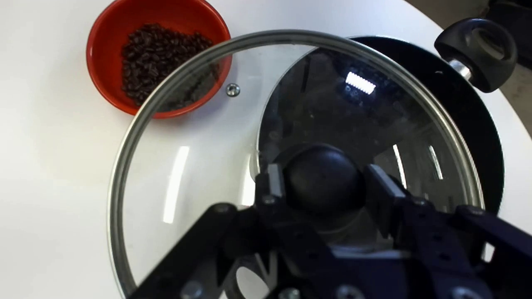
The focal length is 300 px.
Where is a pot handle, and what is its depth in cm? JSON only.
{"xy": [475, 42], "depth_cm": 32.2}
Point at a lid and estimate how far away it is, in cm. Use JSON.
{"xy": [329, 94], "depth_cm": 23.0}
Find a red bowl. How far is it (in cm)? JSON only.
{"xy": [187, 15], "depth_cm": 39.0}
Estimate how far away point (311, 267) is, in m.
0.084
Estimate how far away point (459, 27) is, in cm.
32.7
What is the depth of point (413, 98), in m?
0.231
